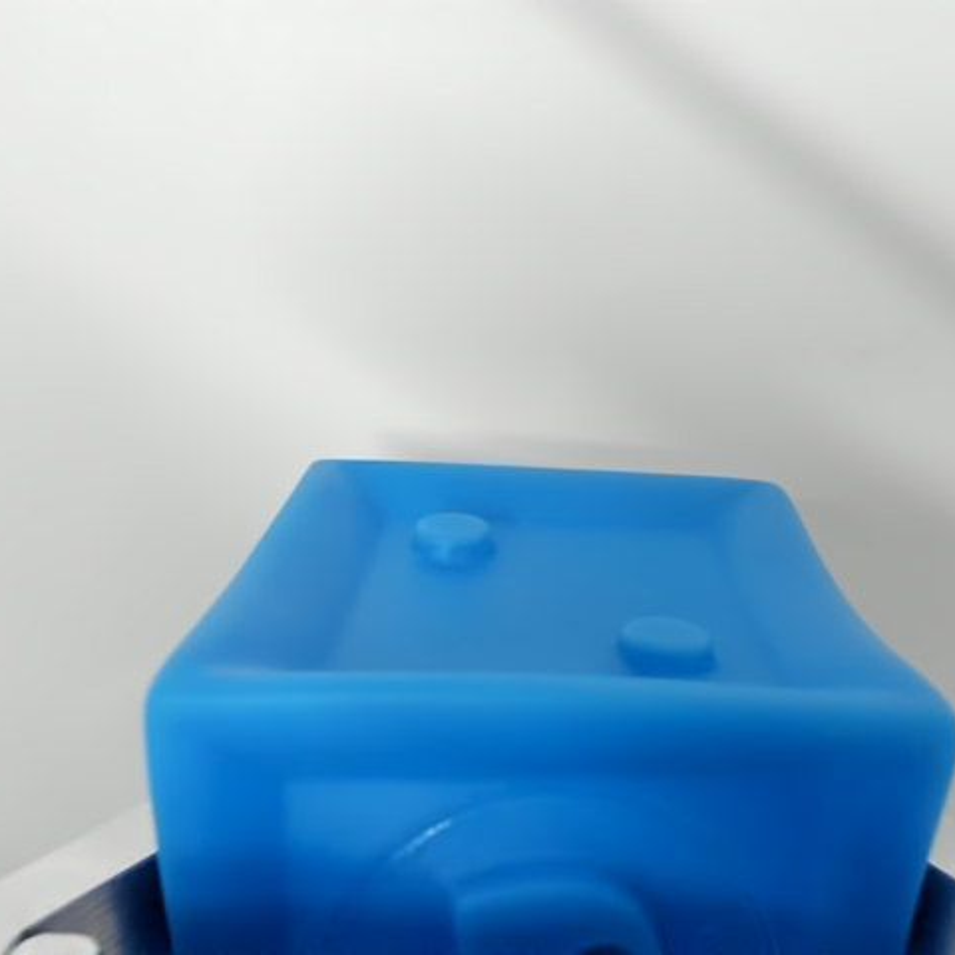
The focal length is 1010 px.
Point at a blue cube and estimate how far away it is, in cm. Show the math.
Location: (492, 711)
Edges: (148, 708), (950, 708)
Size in the image = 950 - 148 = 802 px
Physical size ≈ 5.6 cm
Depth = focal length * physical size / size in the image = 1010 * 5.6 / 802 = 7.1 cm
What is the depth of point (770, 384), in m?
0.134
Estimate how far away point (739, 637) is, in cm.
8.2
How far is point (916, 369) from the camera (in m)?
0.133
